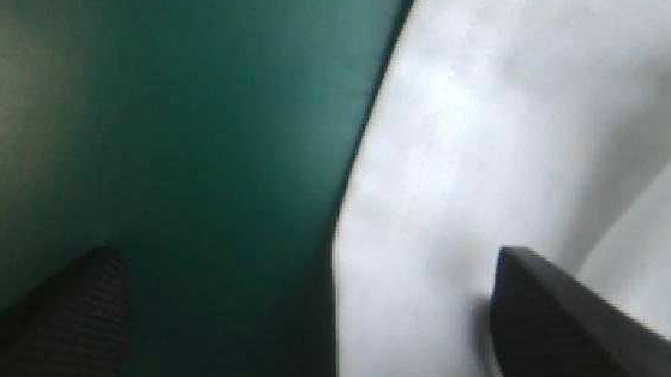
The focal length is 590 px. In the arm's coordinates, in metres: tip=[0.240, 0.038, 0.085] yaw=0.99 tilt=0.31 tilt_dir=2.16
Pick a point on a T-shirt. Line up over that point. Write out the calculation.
T-shirt: pixel (505, 90)
Going straight down, the gripper lands at: (312, 278)
Offset right in the picture ≈ 0.041 m
Offset up in the picture ≈ 0.039 m
Picture right, in the arm's axes = (cos(yaw), sin(yaw)) = (cos(0.99), sin(0.99)) = (0.549, 0.836)
Picture up, in the arm's axes = (-sin(yaw), cos(yaw)) = (-0.836, 0.549)
Move = offset right × picture right + offset up × picture up = 0.041 × (0.549, 0.836) + 0.039 × (-0.836, 0.549) = (-0.010, 0.056) m
Goal = tip + move = (0.240, 0.038) + (-0.010, 0.056) = (0.230, 0.094) m
Distance to move = √((-0.010)² + 0.056²) = 0.057 m
Already lined up (within 0.02 m)? 0.057 ≥ 0.02, so no
